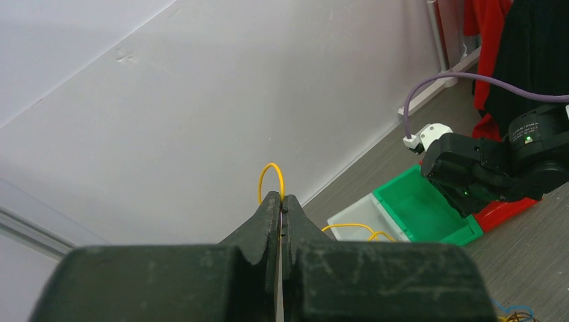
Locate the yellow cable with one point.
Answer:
[282,181]

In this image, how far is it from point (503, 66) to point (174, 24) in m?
0.563

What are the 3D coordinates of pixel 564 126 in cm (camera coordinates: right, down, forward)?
(29.0, -3.8, 29.7)

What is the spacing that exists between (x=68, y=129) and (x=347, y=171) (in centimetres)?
67.0

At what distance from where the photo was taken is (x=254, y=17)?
1.957 feet

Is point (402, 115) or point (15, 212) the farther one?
point (402, 115)

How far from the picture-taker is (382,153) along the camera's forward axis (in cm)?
82.0

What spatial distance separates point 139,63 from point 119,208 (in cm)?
31.7

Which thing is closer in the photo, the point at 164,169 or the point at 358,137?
the point at 164,169

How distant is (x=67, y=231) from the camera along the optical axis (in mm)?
599

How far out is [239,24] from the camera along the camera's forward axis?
0.589 meters

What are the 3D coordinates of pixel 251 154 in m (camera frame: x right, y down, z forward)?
(-0.082, -0.020, 0.723)

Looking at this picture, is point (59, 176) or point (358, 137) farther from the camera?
point (358, 137)

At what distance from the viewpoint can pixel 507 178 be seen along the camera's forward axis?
0.337 m

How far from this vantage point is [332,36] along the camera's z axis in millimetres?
687

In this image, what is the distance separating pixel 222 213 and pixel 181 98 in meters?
0.312

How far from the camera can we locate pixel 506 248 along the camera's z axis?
0.523 m

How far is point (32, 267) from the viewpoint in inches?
20.22
